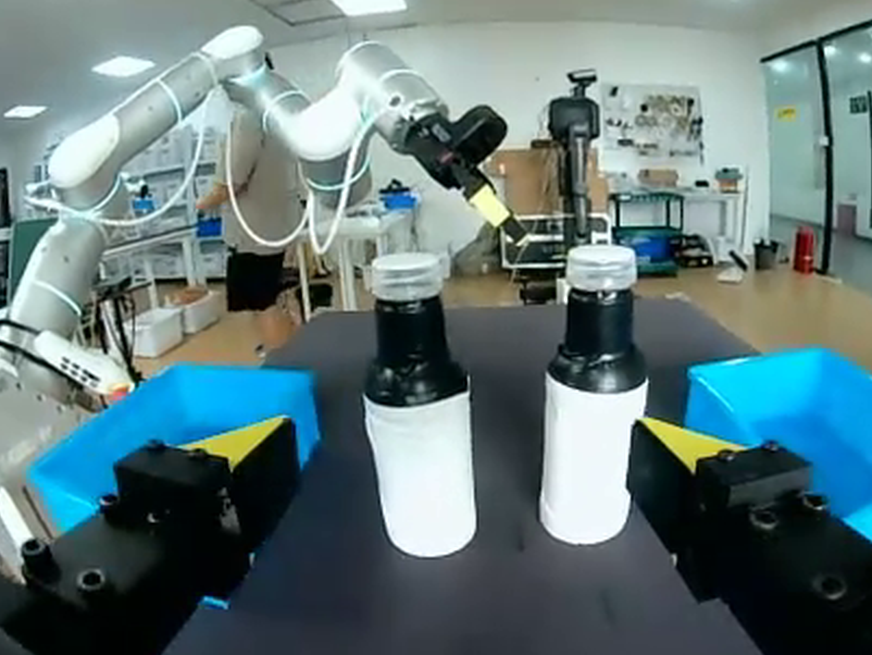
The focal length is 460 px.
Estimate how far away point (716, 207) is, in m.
4.489
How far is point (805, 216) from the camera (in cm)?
385.9
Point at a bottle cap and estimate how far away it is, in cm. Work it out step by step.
Location: (599, 268)
Endpoints: (566, 268), (636, 268)
Size in the image = 636 − 566 = 70 px
True size ≈ 3.8 cm
Distance = focal length × true size ÷ size in the image = 460 × 3.8 ÷ 70 = 25.0 cm
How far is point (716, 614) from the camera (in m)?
0.184
